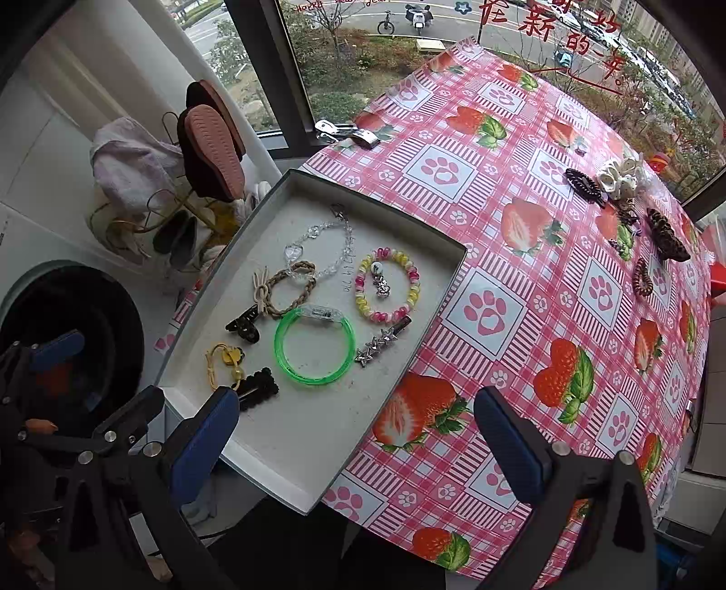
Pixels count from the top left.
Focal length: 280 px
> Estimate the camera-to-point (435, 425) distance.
About 9.7 in
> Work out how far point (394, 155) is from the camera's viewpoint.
About 12.4 in
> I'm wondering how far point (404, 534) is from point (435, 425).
About 5.1 in
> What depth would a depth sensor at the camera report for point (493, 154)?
About 11.9 in
